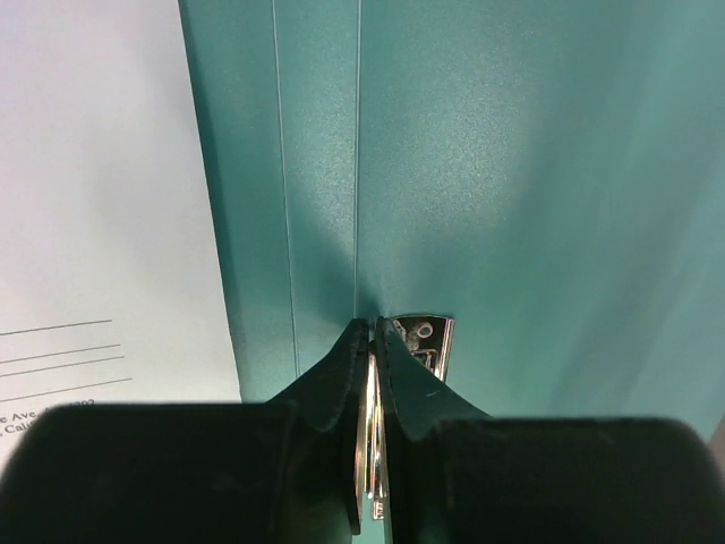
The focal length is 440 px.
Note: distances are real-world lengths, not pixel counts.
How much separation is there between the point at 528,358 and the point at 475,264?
59 mm

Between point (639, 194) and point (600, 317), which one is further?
point (600, 317)

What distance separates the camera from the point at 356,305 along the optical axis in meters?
0.143

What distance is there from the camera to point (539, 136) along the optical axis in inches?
5.08

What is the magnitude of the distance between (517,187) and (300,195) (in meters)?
0.067

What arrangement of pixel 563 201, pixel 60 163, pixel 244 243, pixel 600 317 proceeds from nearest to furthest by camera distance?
pixel 60 163, pixel 244 243, pixel 563 201, pixel 600 317

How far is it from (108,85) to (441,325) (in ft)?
0.390

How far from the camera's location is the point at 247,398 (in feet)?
0.493

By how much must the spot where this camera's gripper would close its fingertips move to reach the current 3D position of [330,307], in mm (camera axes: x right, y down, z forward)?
(-11, -9, -8)

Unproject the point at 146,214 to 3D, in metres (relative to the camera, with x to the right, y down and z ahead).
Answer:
(-0.054, -0.015, 0.111)

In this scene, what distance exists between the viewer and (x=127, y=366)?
0.131 meters

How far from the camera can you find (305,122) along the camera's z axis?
110 millimetres

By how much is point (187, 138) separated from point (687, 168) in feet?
0.530

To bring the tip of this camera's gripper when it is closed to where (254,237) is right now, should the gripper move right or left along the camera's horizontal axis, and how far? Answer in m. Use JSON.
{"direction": "left", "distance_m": 0.031}

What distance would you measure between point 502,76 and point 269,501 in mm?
119

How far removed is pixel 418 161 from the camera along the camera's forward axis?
0.405 ft

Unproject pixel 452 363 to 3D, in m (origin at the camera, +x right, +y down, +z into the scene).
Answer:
(0.035, 0.034, 0.170)

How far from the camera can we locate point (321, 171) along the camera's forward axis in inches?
4.63

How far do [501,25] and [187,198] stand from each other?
91 millimetres

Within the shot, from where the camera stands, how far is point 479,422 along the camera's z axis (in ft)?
0.109

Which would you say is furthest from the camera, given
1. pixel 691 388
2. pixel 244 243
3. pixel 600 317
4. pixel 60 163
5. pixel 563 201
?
pixel 691 388

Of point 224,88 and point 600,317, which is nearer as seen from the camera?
point 224,88

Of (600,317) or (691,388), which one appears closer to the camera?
(600,317)

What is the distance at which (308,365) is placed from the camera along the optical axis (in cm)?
15.0

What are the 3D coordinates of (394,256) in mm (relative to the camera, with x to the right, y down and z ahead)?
(10, -6, 138)

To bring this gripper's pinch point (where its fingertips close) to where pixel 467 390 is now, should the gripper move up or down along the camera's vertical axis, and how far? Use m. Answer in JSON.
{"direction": "down", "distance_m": 0.028}

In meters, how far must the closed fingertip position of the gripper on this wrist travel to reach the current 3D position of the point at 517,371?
0.075
